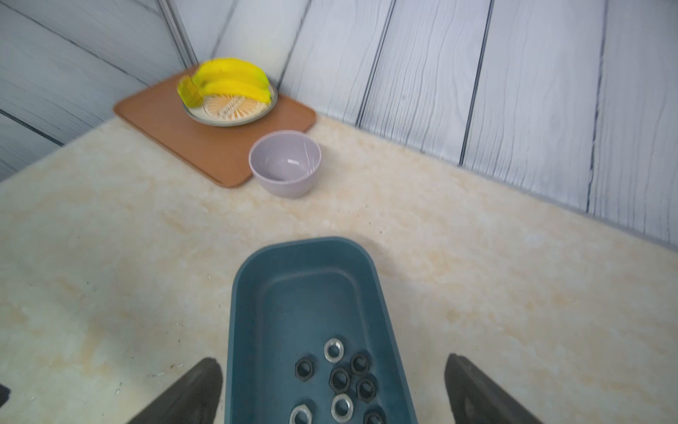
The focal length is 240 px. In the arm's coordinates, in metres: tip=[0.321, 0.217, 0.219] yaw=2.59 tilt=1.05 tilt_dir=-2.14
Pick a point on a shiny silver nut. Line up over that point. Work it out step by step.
Shiny silver nut: pixel (333, 346)
Spot straight below the gripper: (331, 383)
Error right in the picture ≈ 0.002 m
Error up in the picture ≈ 0.035 m
Picture right, in the arm's axes = (cos(yaw), sin(yaw)) = (cos(2.59), sin(2.59)) = (-0.852, 0.524)
Picture up, in the arm's axes = (-sin(yaw), cos(yaw)) = (-0.524, -0.852)
Move = error right * picture right + error up * picture up = 0.002 * (-0.852, 0.524) + 0.035 * (-0.524, -0.852) = (-0.020, -0.029) m
Goal = tip + move = (0.321, 0.217) + (-0.020, -0.029) = (0.301, 0.188) m
Distance to move = sqrt((-0.020)^2 + (-0.029)^2) = 0.035 m
Lined up before the move (within 0.02 m)? 0.035 >= 0.02, so no
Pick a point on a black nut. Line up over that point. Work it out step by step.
Black nut: pixel (340, 378)
Spot straight below the gripper: (331, 383)
Error right in the picture ≈ 0.010 m
Error up in the picture ≈ 0.004 m
Picture right, in the arm's axes = (cos(yaw), sin(yaw)) = (cos(2.59), sin(2.59)) = (-0.852, 0.524)
Picture up, in the arm's axes = (-sin(yaw), cos(yaw)) = (-0.524, -0.852)
Move = error right * picture right + error up * picture up = 0.010 * (-0.852, 0.524) + 0.004 * (-0.524, -0.852) = (-0.011, 0.002) m
Goal = tip + move = (0.321, 0.217) + (-0.011, 0.002) = (0.310, 0.219) m
Distance to move = sqrt((-0.011)^2 + 0.002^2) = 0.011 m
Lined up before the move (within 0.02 m)? 0.011 < 0.02, so yes
